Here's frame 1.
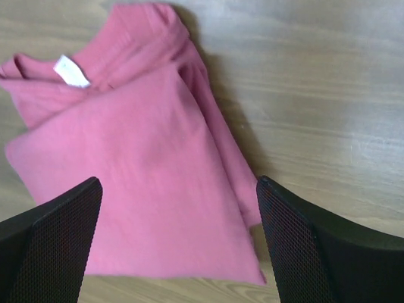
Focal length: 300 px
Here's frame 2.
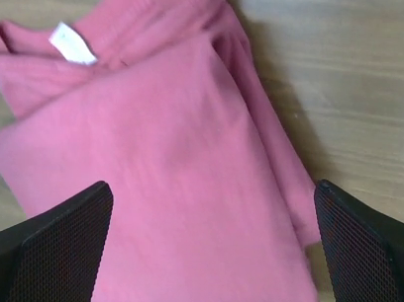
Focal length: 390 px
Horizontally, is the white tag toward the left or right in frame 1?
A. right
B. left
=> B
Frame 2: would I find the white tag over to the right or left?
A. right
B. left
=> B
